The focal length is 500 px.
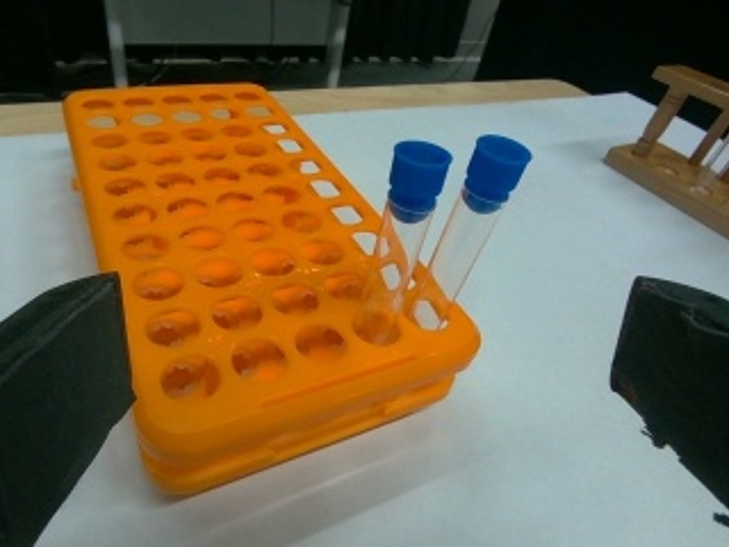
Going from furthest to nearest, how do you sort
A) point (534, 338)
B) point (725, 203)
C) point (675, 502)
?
point (725, 203) → point (534, 338) → point (675, 502)

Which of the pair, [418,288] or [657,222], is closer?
[418,288]

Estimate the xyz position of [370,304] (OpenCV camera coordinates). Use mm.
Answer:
(2, 11, 175)

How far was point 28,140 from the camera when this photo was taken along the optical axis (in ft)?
1.028

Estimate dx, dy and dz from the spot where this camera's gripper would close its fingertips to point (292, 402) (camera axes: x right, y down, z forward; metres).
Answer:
(-0.023, 0.033, 0.039)

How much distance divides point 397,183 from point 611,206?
1.034ft

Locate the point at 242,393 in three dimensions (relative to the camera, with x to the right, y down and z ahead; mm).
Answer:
(-38, 37, 150)

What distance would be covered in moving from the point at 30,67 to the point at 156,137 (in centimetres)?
149.2

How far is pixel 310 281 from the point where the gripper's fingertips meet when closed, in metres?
0.081

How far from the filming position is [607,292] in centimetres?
31.1

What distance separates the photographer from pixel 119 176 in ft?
0.722

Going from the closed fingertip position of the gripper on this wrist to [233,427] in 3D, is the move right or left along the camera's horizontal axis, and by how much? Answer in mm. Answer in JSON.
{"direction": "left", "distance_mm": 39}

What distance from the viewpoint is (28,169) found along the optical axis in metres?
0.290

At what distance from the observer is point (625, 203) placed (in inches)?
15.95

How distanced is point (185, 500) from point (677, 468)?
0.205 meters

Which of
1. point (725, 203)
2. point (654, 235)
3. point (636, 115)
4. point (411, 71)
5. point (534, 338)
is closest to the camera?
point (534, 338)

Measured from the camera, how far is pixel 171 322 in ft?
0.546

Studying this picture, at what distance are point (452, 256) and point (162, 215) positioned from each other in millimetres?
123

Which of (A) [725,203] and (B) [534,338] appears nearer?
(B) [534,338]

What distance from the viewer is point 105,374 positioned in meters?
0.075

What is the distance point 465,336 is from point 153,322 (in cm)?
11.2

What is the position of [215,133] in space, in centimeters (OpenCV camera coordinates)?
(-8.3, -7.8, 26.9)

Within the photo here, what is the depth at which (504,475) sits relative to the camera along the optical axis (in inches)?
7.97

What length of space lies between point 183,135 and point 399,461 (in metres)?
0.200

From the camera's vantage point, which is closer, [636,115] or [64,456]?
[64,456]

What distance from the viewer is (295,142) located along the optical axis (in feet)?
0.923

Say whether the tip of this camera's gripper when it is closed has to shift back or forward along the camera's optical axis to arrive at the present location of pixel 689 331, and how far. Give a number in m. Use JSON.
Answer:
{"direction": "back", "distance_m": 0.039}
